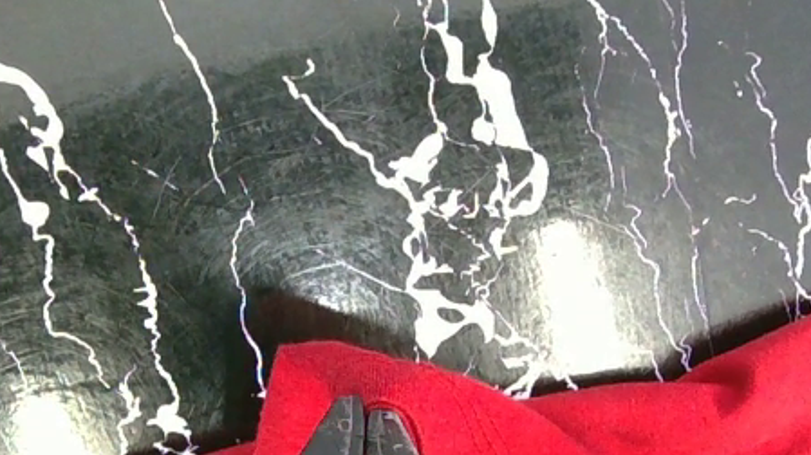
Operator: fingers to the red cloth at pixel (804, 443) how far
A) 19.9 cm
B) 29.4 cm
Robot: A)
